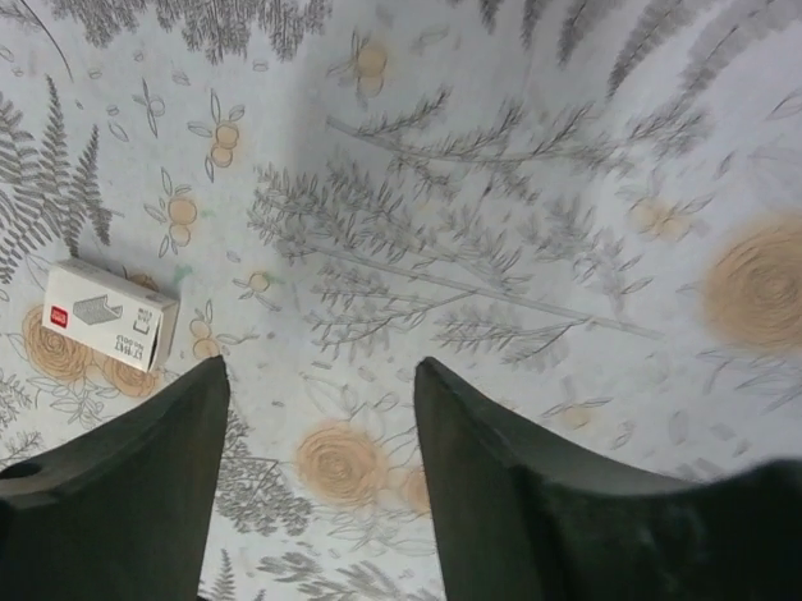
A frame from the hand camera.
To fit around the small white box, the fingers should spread 1.3 inches.
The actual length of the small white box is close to 2.3 inches.
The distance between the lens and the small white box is 9.1 inches.
